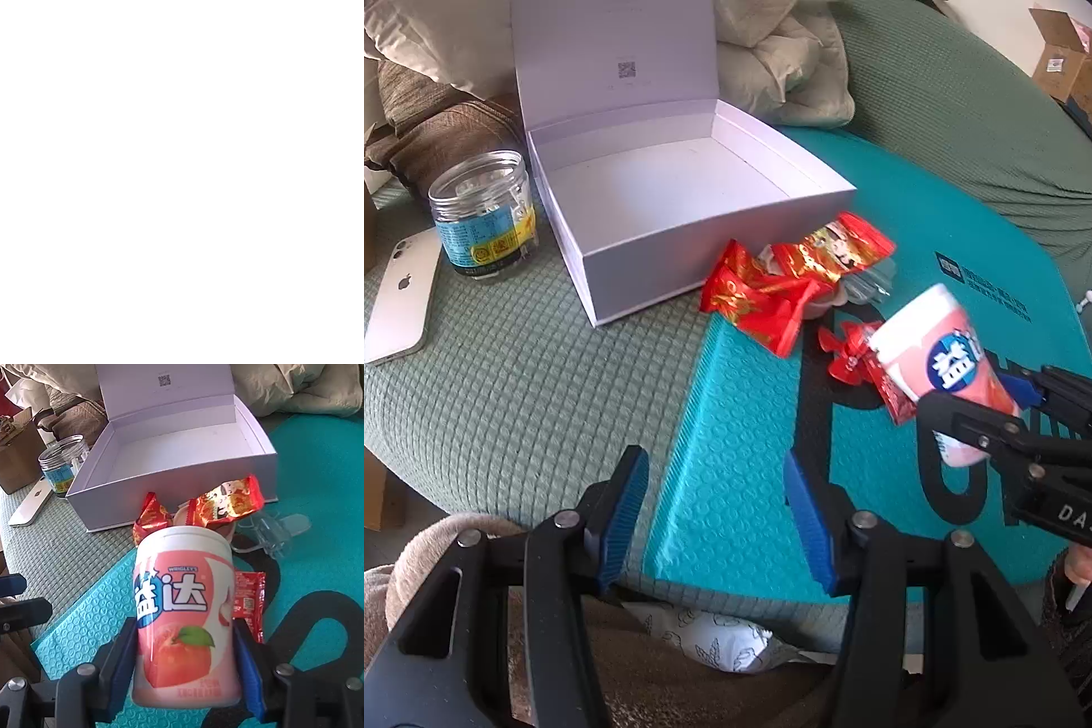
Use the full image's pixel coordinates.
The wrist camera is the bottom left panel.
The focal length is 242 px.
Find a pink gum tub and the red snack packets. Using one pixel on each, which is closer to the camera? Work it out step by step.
Pink gum tub: at (185, 617), depth ≈ 9.5 cm
Red snack packets: at (218, 509), depth ≈ 19.7 cm
Comparison: 9.5 < 19.7
Answer: pink gum tub
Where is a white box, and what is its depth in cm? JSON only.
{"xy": [183, 451], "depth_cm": 33.8}
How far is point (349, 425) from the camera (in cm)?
32.5
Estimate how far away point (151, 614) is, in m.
0.099
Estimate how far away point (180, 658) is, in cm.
8.7
